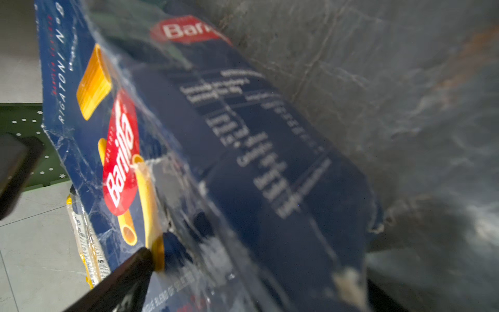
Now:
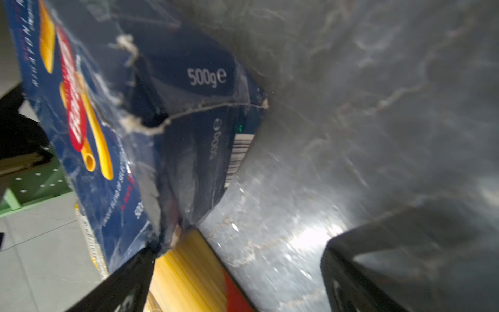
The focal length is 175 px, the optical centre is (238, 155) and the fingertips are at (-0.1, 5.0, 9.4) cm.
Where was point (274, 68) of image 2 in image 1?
[340, 133]
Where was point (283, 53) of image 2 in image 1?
[354, 121]
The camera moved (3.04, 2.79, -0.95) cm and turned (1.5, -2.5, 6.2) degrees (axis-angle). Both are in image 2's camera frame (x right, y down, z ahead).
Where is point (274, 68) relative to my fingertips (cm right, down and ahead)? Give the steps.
Same point in image 1: (340, 133)
Lens distortion: small
Without the rotation = (340, 133) rotated by (-1.5, 2.5, -6.2) degrees = (347, 126)
Parallax in x = 347 - 274 = 73 px
Pixels from centre = 347 - 238 = 109 px
Depth = (focal length · move right - pixels from centre · move ahead) / parallax = (175 · 3.04 - 109 · (-0.95)) / 73 = (532 - (-103.55)) / 73 = 635.55 / 73 = 8.7 cm
Right of the camera ≈ 1.8 cm
Down from the camera ≈ -4.1 cm
Offset = (right, down, depth) - fingertips = (1.8, -4.1, 8.7) - (-0.1, 5.0, 9.4) = (1.9, -9.1, -0.7) cm
Between the fingers? no
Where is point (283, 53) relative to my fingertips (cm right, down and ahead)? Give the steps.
Same point in image 1: (354, 121)
Lens distortion: small
Without the rotation = (354, 121) rotated by (-1.5, 2.5, -6.2) degrees = (360, 112)
Parallax in x = 360 - 283 = 77 px
Pixels from centre = 360 - 238 = 122 px
Depth = (focal length · move right - pixels from centre · move ahead) / parallax = (175 · 3.04 - 122 · (-0.95)) / 77 = (532 - (-115.9)) / 77 = 647.9 / 77 = 8.4 cm
Right of the camera ≈ 2.2 cm
Down from the camera ≈ -4.6 cm
Offset = (right, down, depth) - fingertips = (2.2, -4.6, 8.4) - (-0.1, 5.0, 9.4) = (2.3, -9.6, -1.0) cm
Between the fingers? no
